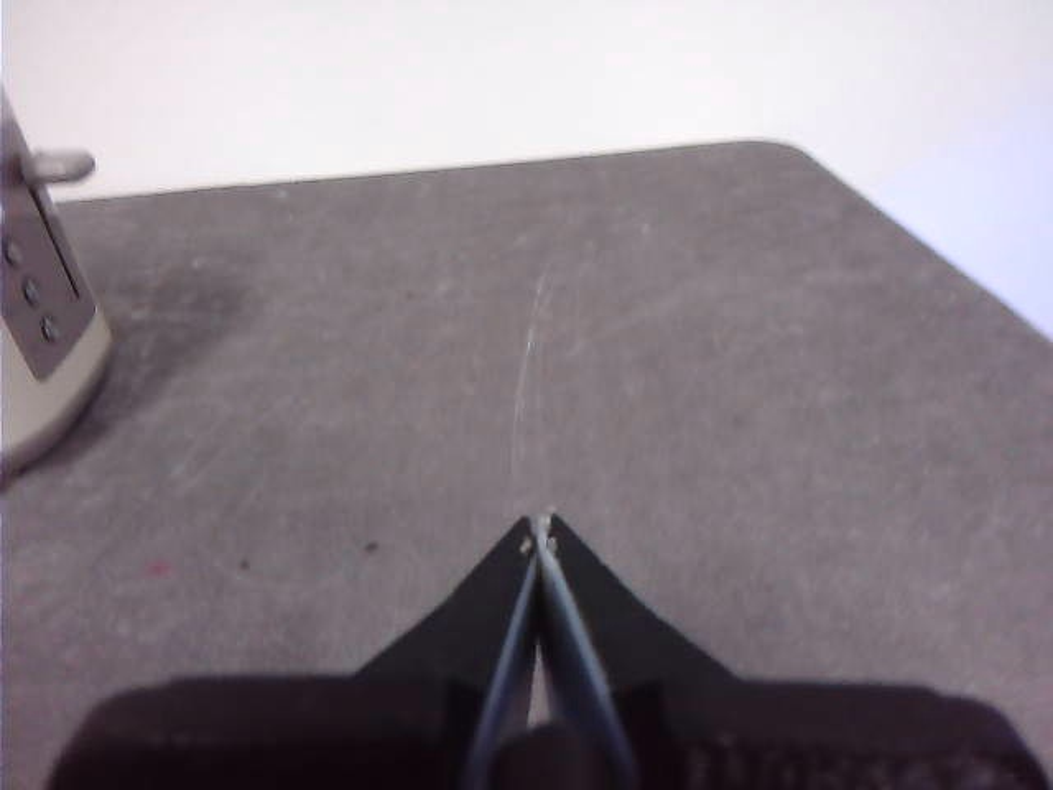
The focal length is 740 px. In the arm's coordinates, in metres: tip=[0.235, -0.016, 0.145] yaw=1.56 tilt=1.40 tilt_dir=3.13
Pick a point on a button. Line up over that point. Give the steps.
Button: pixel (63, 165)
Spot straight below the gripper: below the image
Gap right in the image ≈ -0.229 m
Gap up in the image ≈ 0.274 m
Image right, in the arm's axes = (cos(yaw), sin(yaw)) = (cos(1.56), sin(1.56)) = (0.011, 1.000)
Image up, in the arm's axes = (-sin(yaw), cos(yaw)) = (-1.000, 0.011)
Move = gap right × image right + gap up × image up = -0.229 × (0.011, 1.000) + 0.274 × (-1.000, 0.011) = (-0.277, -0.226) m
Target = tip + move = (0.235, -0.016) + (-0.277, -0.226) = (-0.042, -0.242) m
Distance to move = √((-0.277)² + (-0.226)²) = 0.357 m
Lined up to begin with (within 0.02 m)? 0.357 ≥ 0.02, so no
